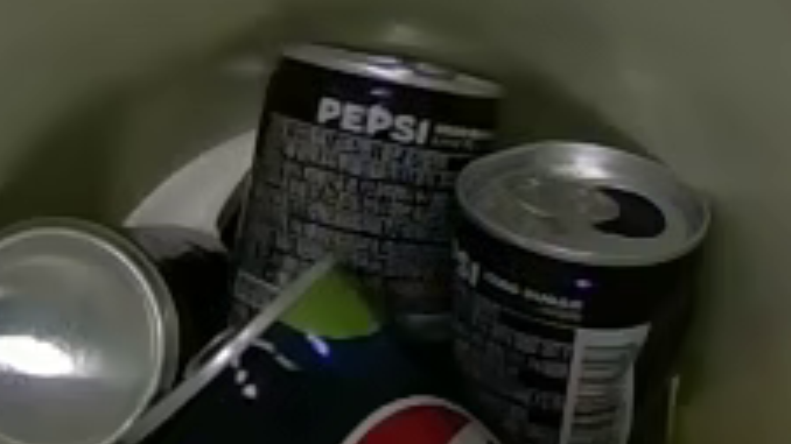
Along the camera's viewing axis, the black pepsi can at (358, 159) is 0.287 m out.
